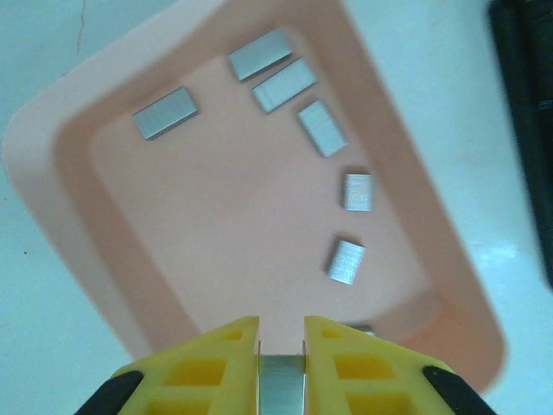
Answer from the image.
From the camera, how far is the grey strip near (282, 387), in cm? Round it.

The camera is 9cm from the grey strip near (282, 387).

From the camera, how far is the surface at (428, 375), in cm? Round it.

The camera is 6cm from the surface at (428, 375).

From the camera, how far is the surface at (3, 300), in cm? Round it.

The camera is 17cm from the surface at (3, 300).

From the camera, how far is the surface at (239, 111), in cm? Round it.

The camera is 15cm from the surface at (239, 111).

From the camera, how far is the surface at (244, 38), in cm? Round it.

The camera is 15cm from the surface at (244, 38).

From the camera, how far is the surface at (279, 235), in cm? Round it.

The camera is 17cm from the surface at (279, 235).

